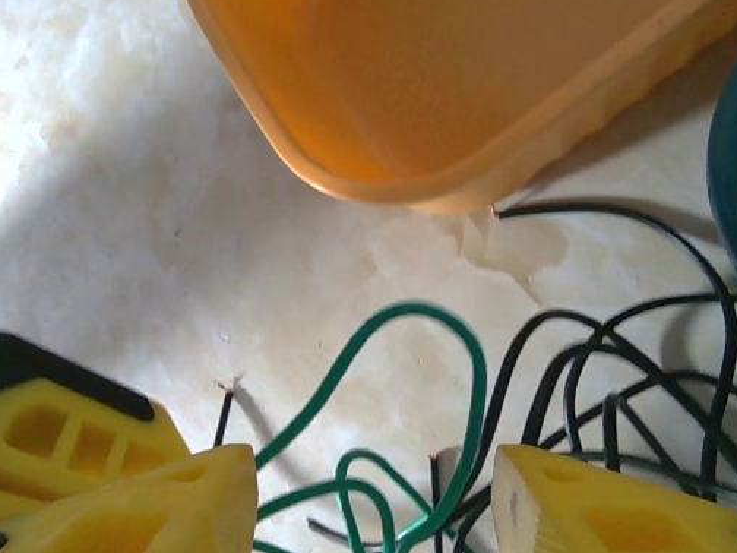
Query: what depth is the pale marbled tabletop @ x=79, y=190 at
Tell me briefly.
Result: Depth: 0.303 m.
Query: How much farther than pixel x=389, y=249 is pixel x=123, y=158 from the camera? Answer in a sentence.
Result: I'd say 0.069 m.
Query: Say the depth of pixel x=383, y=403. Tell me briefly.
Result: 0.217 m, roughly.
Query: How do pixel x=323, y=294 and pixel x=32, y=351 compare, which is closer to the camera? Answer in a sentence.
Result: Pixel x=32, y=351 sits closer.
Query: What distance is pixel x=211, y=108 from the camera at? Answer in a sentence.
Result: That's 0.273 m.
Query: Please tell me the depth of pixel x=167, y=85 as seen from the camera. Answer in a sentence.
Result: The camera is 0.287 m from pixel x=167, y=85.
